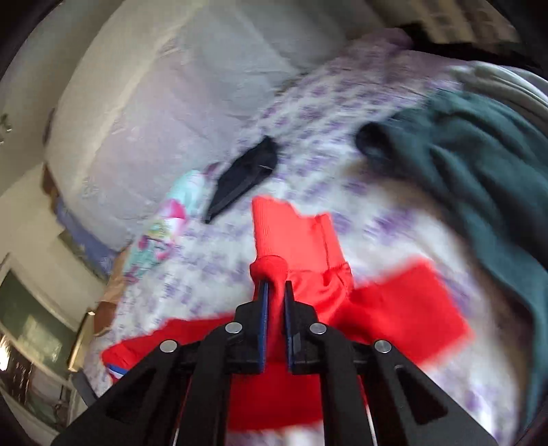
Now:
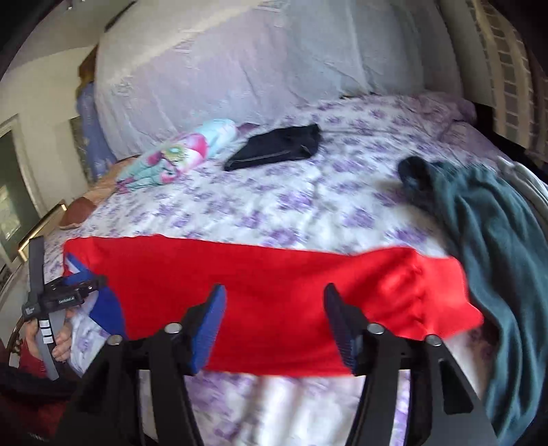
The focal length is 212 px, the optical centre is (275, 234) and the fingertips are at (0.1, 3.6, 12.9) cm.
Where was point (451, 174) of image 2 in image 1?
[411, 123]
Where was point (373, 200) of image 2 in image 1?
[345, 194]
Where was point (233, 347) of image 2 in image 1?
[254, 405]
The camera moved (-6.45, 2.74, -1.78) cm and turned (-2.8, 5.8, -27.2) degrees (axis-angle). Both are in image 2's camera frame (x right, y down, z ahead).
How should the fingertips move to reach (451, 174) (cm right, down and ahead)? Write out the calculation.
Match in image 1: (411, 123)
Lens distortion: too large to triangulate
Depth ≈ 19.9 cm
Right of the camera ≈ 23.3 cm
Down from the camera ≈ -7.9 cm
From the fingertips = (right, down, depth) - fingertips = (23.3, -7.9, 19.9) - (0.1, 3.6, 12.9) = (23.2, -11.5, 7.0) cm
Would closing now pinch that exact spot? no
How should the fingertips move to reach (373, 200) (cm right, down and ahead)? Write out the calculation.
Match in image 1: (345, 194)
Lens distortion: too large to triangulate
Depth ≈ 29.0 cm
Right of the camera ≈ 14.7 cm
Down from the camera ≈ -5.1 cm
From the fingertips = (right, down, depth) - fingertips = (14.7, -5.1, 29.0) - (0.1, 3.6, 12.9) = (14.6, -8.7, 16.1) cm
Would closing now pinch that exact spot? no
